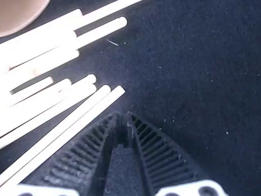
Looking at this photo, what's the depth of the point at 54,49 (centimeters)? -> 14.1 cm.
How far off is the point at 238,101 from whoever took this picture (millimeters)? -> 128 mm.
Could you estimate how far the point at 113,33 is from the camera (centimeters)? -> 13.9 cm.
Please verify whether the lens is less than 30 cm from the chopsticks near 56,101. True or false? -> True.
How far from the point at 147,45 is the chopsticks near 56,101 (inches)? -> 2.6 in.
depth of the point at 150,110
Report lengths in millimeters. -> 135 mm.
